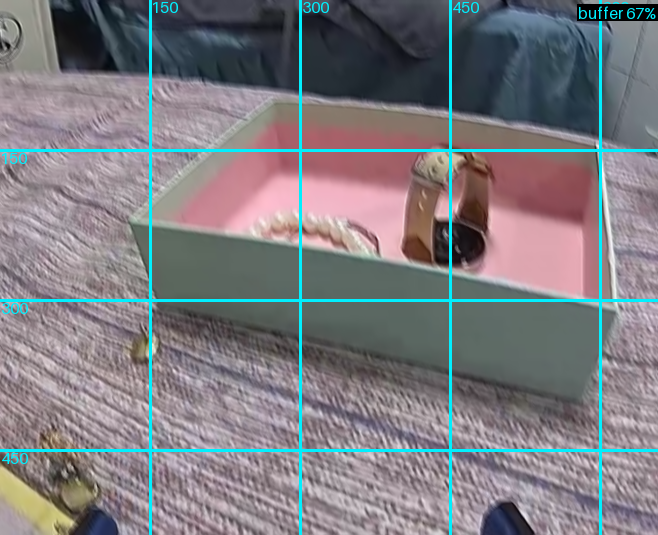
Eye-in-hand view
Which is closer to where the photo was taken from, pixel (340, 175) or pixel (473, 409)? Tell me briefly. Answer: Should be pixel (473, 409).
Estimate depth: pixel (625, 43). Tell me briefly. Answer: Maybe 1.107 m.
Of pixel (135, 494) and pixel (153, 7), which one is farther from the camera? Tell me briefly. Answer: My answer is pixel (153, 7).
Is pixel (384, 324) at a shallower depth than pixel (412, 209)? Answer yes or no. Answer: yes
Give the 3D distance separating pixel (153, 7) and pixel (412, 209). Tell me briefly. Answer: Close to 1.314 m.
